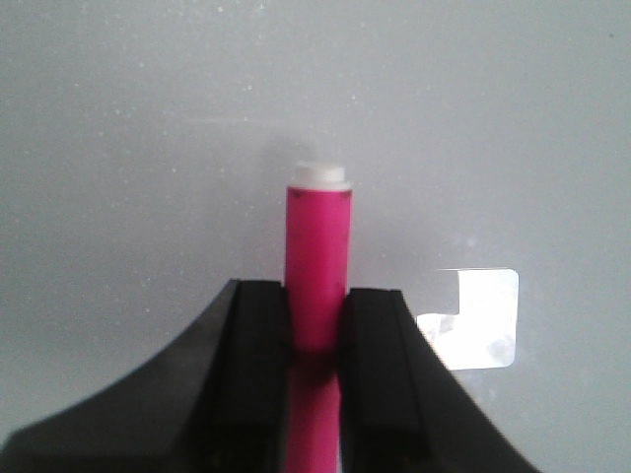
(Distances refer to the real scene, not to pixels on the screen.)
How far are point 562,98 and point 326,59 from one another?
7.2 centimetres

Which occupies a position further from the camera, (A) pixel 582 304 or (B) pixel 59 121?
(A) pixel 582 304

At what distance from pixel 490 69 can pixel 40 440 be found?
138mm

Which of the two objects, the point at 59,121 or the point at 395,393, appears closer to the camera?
the point at 395,393

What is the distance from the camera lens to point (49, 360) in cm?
14.3

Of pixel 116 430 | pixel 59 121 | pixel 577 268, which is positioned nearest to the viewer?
pixel 116 430

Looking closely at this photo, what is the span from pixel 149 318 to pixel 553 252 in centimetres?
12.6

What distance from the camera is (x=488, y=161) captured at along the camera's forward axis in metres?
0.147

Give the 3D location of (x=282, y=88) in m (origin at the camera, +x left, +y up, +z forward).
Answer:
(0.010, 0.036, 0.138)

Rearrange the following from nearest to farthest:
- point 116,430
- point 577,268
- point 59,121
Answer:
point 116,430 → point 59,121 → point 577,268

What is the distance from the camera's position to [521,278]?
0.504 ft

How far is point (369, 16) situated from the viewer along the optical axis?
0.137 metres

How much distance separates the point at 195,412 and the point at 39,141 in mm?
98

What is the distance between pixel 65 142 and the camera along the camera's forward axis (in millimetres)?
134

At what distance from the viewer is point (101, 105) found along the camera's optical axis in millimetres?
134

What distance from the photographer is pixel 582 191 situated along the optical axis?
15.1cm

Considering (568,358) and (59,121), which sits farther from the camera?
(568,358)

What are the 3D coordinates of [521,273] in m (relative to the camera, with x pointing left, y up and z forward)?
(-0.065, -0.019, 0.153)

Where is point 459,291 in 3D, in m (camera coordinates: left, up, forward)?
(-0.045, -0.024, 0.152)

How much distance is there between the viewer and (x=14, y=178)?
134 millimetres

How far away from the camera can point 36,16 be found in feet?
0.421
